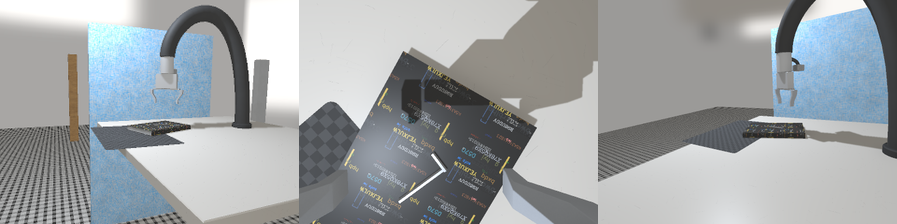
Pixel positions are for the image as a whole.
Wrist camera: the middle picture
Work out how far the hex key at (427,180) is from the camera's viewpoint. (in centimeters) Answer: 22.8
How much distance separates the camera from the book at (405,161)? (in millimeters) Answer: 230
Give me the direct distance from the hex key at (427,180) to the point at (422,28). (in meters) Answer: 0.167
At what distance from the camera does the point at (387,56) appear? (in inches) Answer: 9.4
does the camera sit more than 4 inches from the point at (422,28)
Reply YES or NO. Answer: YES
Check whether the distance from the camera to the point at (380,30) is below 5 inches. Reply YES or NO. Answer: NO
